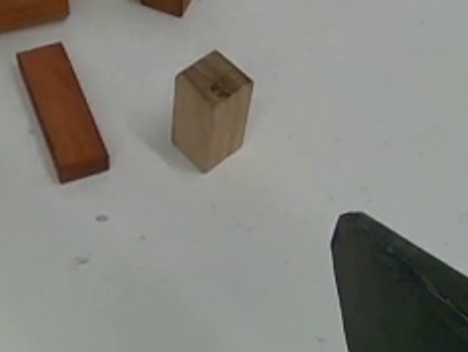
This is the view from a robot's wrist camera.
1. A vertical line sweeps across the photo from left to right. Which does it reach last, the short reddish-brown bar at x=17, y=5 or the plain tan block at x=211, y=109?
the plain tan block
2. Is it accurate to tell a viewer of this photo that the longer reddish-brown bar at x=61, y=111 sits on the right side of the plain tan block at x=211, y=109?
no
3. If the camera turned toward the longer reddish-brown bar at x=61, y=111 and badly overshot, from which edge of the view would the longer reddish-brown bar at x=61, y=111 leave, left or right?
right
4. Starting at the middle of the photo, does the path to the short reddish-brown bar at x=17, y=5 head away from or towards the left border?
towards
